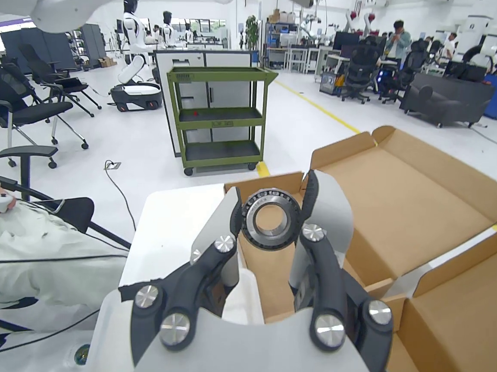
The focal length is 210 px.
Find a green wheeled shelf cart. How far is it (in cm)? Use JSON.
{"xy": [239, 151], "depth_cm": 170.1}
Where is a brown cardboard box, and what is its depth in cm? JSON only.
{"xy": [417, 202], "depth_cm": 37.8}
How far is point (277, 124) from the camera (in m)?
2.46
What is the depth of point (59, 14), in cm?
32.4
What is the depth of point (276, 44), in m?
4.80
